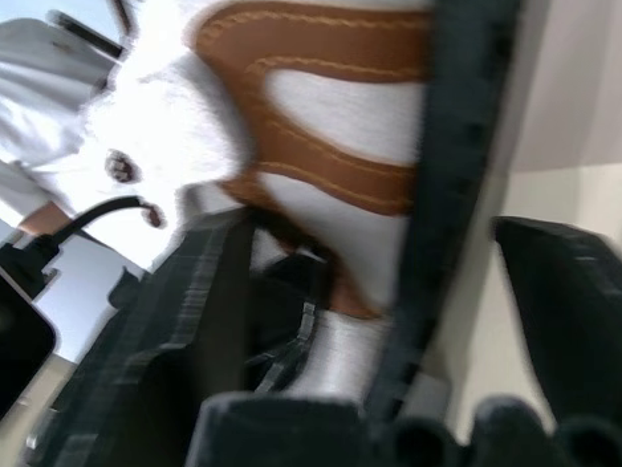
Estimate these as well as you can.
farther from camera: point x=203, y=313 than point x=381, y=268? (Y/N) N
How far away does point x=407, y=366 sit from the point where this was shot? 128 millimetres
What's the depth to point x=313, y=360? 132 millimetres
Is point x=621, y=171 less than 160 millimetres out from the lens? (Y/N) N
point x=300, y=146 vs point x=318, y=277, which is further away point x=318, y=277
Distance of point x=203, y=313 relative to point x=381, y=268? 51 millimetres
